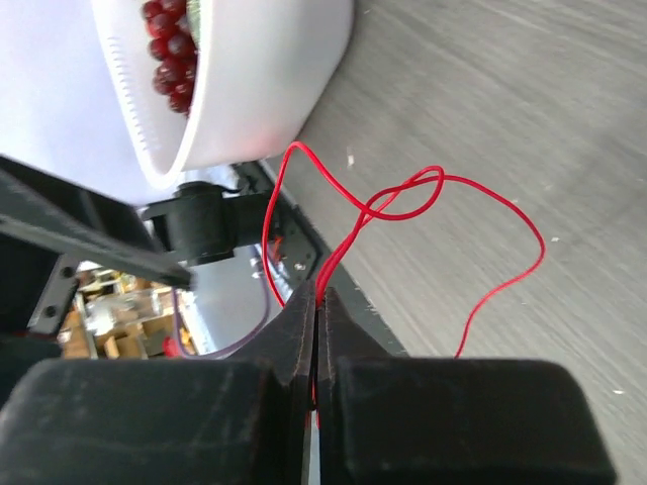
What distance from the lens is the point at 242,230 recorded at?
17.97 inches

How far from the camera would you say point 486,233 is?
278 millimetres

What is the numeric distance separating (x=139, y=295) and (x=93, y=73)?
0.425 metres

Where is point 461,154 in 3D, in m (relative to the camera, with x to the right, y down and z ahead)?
(0.098, -0.063, 0.283)

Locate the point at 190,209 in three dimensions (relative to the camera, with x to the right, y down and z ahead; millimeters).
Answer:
(-140, -34, 410)

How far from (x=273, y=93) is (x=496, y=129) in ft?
0.604

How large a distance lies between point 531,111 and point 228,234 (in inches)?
12.37

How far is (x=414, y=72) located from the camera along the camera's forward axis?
30.2 centimetres

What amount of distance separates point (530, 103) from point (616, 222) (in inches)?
3.35

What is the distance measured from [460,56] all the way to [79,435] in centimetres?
30.0

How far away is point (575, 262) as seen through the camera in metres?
0.234

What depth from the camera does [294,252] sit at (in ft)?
1.567

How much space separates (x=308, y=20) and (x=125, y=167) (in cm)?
51.0

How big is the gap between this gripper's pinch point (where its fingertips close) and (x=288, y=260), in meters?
0.348

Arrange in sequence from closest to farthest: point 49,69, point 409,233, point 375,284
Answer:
point 409,233, point 375,284, point 49,69

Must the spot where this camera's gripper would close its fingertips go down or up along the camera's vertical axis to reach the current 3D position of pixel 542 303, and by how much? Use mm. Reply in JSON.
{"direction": "down", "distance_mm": 22}

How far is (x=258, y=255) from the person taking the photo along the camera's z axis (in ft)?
1.874

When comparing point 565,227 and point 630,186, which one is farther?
point 565,227

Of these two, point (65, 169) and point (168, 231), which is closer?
point (168, 231)

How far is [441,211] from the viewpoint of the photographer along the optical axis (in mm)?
306

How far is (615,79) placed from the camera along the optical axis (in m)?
0.203

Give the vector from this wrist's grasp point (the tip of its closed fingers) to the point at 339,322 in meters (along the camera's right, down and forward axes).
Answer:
(0.006, 0.002, -0.050)

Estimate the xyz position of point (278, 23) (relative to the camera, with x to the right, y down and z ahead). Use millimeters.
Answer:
(-34, -160, 288)

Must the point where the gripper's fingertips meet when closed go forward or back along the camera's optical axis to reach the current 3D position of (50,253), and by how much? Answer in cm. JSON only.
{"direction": "forward", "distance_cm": 4.2}

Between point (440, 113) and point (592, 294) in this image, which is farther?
point (440, 113)

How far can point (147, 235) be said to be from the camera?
0.178 metres

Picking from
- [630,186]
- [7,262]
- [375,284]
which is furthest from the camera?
[375,284]
